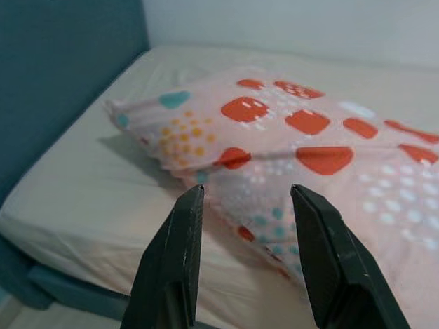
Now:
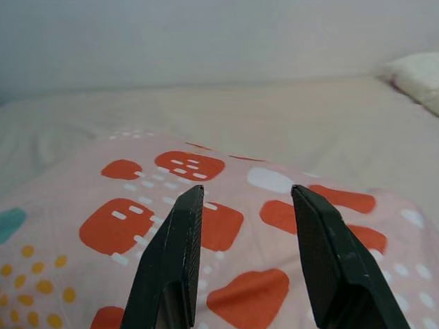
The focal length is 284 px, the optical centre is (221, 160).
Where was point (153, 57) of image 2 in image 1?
[276, 24]
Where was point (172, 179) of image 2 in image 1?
[284, 94]
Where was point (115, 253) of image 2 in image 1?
[242, 122]
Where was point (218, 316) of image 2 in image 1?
[301, 161]
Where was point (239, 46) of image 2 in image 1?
[357, 24]
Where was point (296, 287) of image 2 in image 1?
[357, 160]
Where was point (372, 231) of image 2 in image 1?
[429, 150]
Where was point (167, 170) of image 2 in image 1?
[281, 89]
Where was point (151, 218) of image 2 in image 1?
[267, 110]
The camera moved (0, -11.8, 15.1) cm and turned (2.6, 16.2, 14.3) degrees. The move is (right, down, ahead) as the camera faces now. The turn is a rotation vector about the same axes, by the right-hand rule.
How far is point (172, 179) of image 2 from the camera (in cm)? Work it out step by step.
Same point in image 1: (284, 94)
Lens distortion: small
Without the rotation = (284, 94) rotated by (-2.6, -16.2, -14.3) degrees = (187, 105)
Disparity in y = 105 − 179 = -74 px
Pixels from centre = 105 − 160 = -55 px
Depth = (focal length × move down − pixels from centre × move ahead) ÷ disparity = (284 × (-11.8) − (-55) × 15.1) ÷ (-74) = (-3351.2 − (-830.5)) ÷ (-74) = -2520.7 ÷ (-74) = 34.1 cm
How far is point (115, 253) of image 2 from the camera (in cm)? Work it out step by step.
Same point in image 1: (242, 122)
Lens distortion: small
Without the rotation = (242, 122) rotated by (-2.6, -16.2, -14.3) degrees = (153, 140)
Disparity in y = 140 − 253 = -113 px
Pixels from centre = 140 − 160 = -20 px
Depth = (focal length × move down − pixels from centre × move ahead) ÷ disparity = (284 × (-11.8) − (-20) × 15.1) ÷ (-113) = (-3351.2 − (-302)) ÷ (-113) = -3049.2 ÷ (-113) = 27.0 cm
